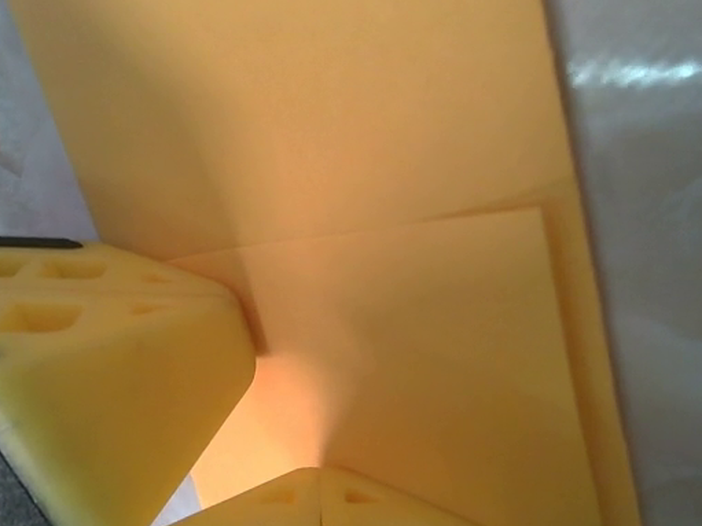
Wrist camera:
(1) Depth of the point at x=80, y=125 from the viewer? Give it in centimetres.
Solution: 9.8 cm
(2) Depth of the point at x=377, y=153 from the viewer? Give it in centimetres.
Solution: 6.2 cm
(3) Depth of the point at x=352, y=511 from the viewer? Give it in centimetres.
Solution: 7.2 cm
(4) Depth of the point at x=188, y=385 from the viewer? Give it in centimetres.
Solution: 7.4 cm
(5) Depth of the point at x=80, y=426 from the viewer? Give it in centimetres.
Solution: 6.0 cm
(6) Depth of the point at x=341, y=339 from the viewer? Give it in centimetres.
Solution: 7.5 cm
(7) Estimate depth: the point at x=631, y=338. Give it in centimetres.
Solution: 5.2 cm
